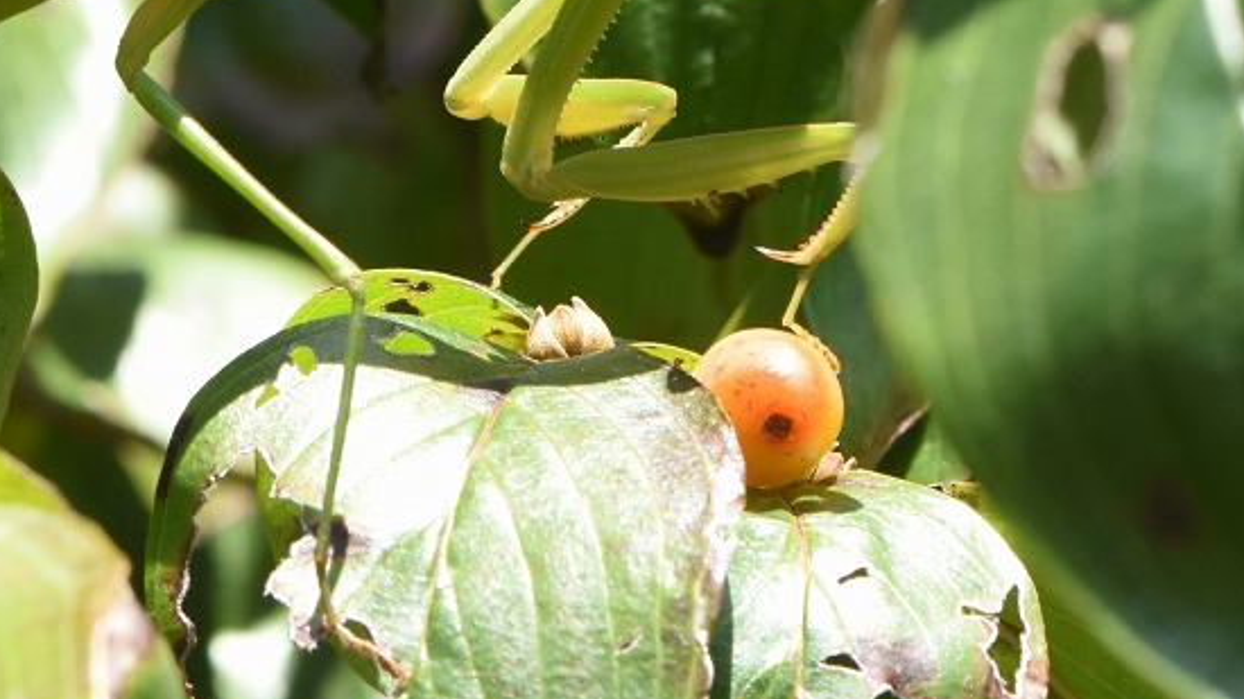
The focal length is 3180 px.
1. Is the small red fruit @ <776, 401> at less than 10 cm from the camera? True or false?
false
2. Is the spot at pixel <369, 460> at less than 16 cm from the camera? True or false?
false
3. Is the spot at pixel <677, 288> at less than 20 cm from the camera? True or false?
false
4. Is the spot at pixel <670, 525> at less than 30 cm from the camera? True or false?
true
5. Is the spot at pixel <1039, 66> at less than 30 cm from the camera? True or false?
true
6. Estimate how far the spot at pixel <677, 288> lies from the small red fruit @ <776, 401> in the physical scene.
2.1 in
